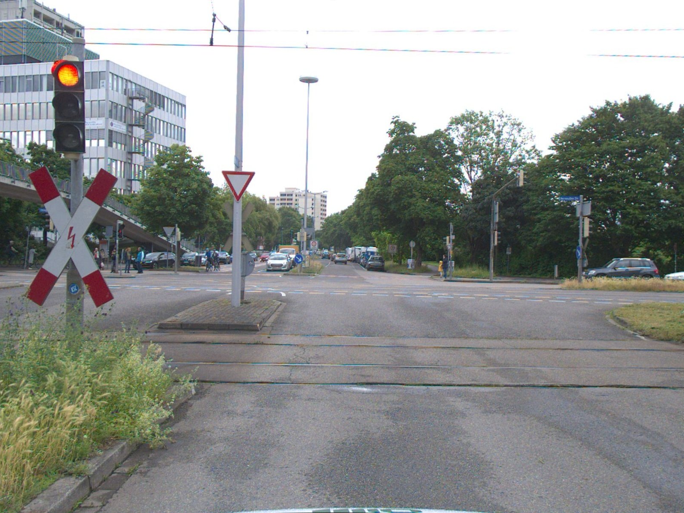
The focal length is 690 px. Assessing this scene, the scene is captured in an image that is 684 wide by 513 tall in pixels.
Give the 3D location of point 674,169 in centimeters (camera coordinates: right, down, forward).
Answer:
(2510, -628, 5248)

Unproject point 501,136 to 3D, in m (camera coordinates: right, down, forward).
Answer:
(15.34, -11.03, 66.66)

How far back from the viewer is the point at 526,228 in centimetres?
6087

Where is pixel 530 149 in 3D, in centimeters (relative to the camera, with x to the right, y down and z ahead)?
(1772, -961, 6519)

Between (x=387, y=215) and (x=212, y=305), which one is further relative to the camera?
(x=387, y=215)

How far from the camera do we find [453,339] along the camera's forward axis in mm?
12895

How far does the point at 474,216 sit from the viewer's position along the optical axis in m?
61.5

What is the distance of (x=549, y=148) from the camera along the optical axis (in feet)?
195

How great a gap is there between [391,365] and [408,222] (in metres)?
61.6

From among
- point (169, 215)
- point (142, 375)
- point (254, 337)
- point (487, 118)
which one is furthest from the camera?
point (487, 118)

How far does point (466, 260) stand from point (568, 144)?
19.0 metres

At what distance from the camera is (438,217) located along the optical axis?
211ft

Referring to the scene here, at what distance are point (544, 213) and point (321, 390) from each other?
50276 millimetres

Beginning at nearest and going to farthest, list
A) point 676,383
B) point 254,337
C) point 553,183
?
point 676,383 → point 254,337 → point 553,183

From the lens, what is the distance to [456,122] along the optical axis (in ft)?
223

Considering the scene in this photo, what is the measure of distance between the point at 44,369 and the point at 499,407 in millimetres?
4341

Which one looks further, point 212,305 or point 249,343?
point 212,305

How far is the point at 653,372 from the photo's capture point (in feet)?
31.4

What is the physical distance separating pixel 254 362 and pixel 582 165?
51401 mm

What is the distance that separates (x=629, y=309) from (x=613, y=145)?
127 ft

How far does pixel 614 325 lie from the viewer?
50.3 ft

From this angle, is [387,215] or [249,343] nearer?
[249,343]

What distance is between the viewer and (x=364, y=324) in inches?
575
